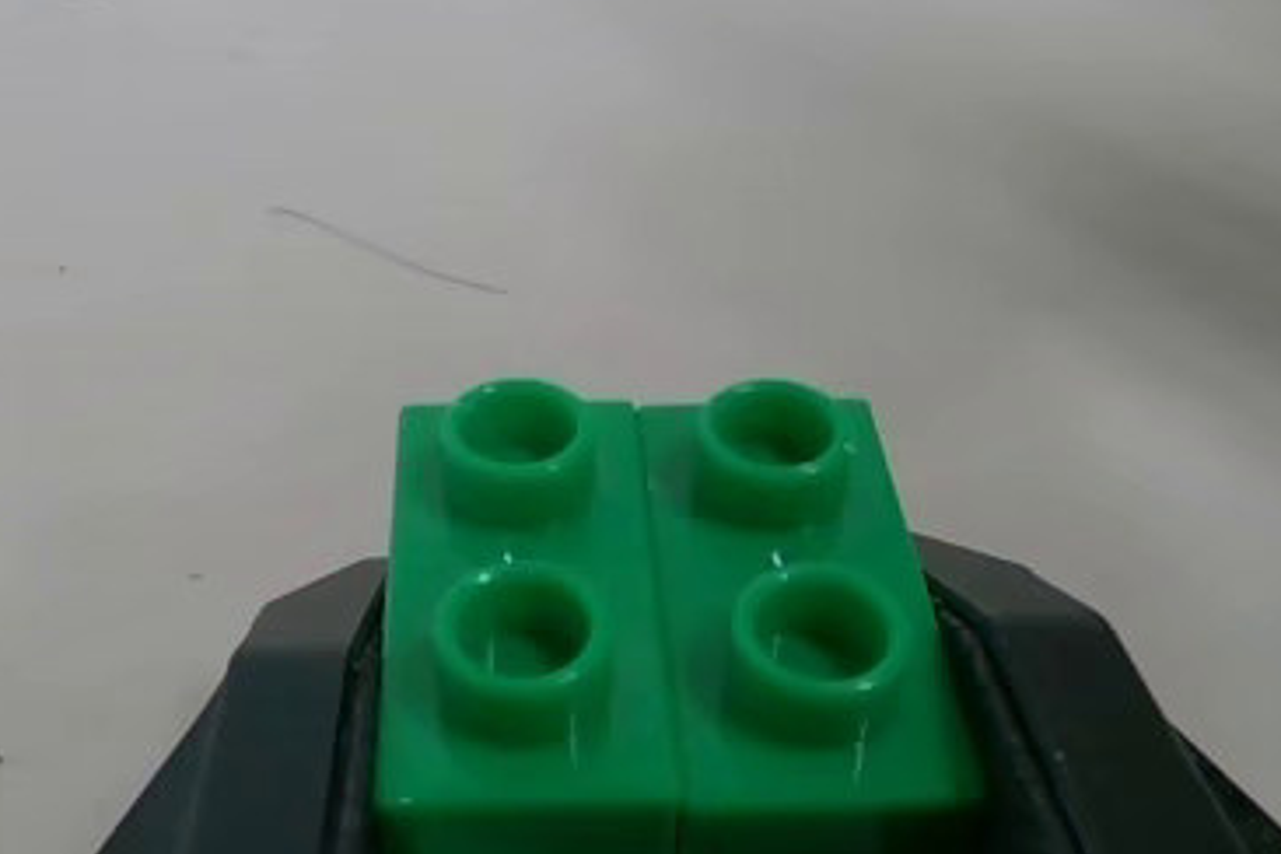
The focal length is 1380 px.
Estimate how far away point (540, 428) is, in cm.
8.5
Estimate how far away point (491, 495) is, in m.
0.08
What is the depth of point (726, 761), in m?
0.07
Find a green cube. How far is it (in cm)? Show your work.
Pixel: (526, 761)
Opposite edges: (384, 687), (668, 682)
Apparent size = √((668 − 384)² + (687 − 682)²) = 284 px
Physical size ≈ 1.5 cm
Depth = focal length × physical size ÷ apparent size = 1380 × 1.5 ÷ 284 = 7.3 cm
